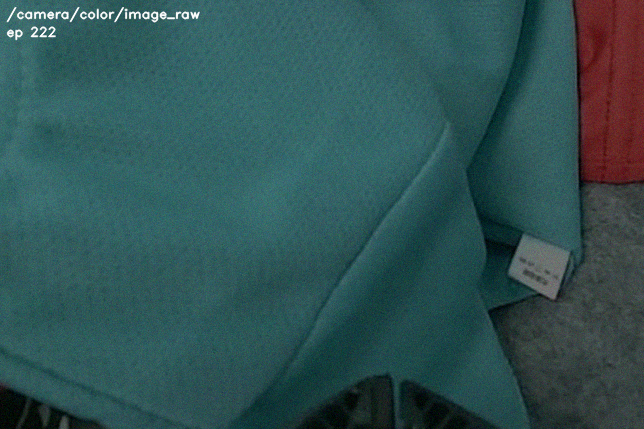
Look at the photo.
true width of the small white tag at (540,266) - 0.014 metres
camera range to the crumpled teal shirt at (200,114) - 0.120 metres
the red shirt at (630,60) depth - 0.210 metres
